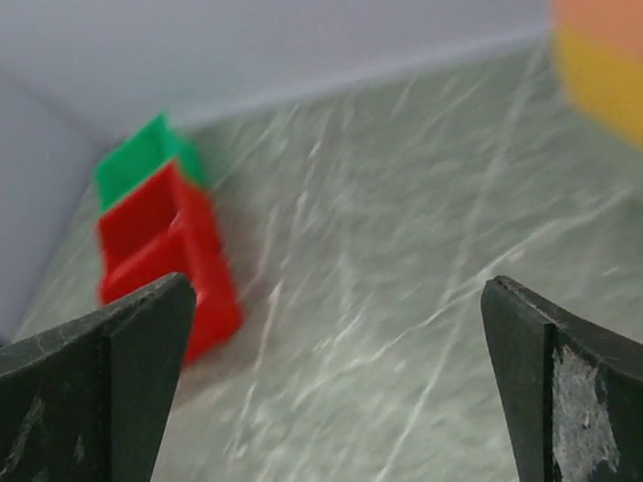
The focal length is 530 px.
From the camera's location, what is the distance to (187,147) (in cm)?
77.1

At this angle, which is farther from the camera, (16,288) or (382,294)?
(16,288)

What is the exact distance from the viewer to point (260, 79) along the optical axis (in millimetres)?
747

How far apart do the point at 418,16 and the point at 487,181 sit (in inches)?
8.63

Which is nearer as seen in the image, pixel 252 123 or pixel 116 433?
pixel 116 433

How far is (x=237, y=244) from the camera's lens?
660 mm

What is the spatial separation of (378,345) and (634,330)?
0.698 ft

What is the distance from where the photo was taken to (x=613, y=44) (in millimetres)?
279

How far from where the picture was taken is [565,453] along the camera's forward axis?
0.091 metres

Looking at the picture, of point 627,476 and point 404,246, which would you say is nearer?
point 627,476

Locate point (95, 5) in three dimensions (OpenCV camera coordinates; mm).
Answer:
(-297, -309, 693)

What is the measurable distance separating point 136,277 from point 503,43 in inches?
19.72

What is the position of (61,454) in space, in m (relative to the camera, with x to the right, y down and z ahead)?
(-0.041, 0.034, 0.087)

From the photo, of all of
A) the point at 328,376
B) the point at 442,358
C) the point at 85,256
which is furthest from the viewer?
the point at 85,256

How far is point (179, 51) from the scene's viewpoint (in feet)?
2.412

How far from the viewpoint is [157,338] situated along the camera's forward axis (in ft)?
0.413

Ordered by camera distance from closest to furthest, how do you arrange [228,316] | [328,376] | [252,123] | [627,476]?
[627,476], [328,376], [228,316], [252,123]

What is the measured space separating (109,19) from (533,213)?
603mm

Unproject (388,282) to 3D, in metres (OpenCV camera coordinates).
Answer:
(0.065, 0.041, 0.512)

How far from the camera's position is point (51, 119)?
933 mm

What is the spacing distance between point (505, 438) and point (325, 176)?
358 mm

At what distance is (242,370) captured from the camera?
56.0 centimetres

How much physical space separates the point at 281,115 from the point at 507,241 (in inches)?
15.77
